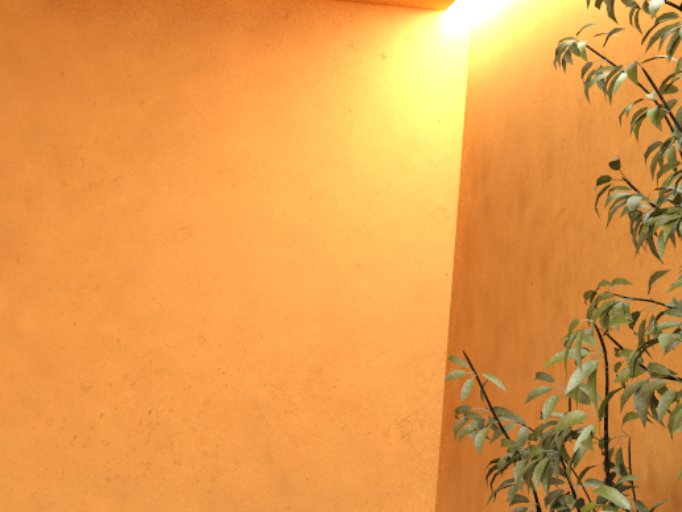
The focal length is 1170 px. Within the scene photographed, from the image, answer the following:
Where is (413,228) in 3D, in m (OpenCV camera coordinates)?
(0.34, -0.13, 5.60)

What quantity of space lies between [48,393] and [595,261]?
2843 millimetres

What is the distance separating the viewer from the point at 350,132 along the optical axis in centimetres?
557

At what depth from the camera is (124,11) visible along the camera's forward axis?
17.9ft

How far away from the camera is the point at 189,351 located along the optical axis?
5.47 meters

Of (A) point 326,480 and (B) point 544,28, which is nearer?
(B) point 544,28

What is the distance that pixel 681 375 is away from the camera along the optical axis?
116 inches

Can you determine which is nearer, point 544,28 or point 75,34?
point 544,28

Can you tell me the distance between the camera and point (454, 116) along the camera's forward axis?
5630mm

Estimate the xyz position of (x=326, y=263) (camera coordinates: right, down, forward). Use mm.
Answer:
(-70, 35, 5554)

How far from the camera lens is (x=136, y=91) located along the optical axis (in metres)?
5.45

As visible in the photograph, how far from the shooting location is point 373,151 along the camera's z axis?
5.58m

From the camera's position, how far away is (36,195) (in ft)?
17.7

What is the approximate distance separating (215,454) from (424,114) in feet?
6.22

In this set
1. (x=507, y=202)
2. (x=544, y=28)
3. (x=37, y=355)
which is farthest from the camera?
(x=37, y=355)

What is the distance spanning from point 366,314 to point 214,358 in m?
0.75

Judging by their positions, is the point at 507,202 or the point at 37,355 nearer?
the point at 507,202

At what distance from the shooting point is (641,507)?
2.51 metres

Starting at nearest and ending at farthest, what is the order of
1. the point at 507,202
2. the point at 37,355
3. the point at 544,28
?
the point at 544,28 < the point at 507,202 < the point at 37,355

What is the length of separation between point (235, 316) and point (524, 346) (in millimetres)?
1654

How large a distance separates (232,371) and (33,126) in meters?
1.48

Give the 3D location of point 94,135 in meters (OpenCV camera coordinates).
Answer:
(-1.15, -0.56, 5.42)

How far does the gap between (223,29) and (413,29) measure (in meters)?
0.90
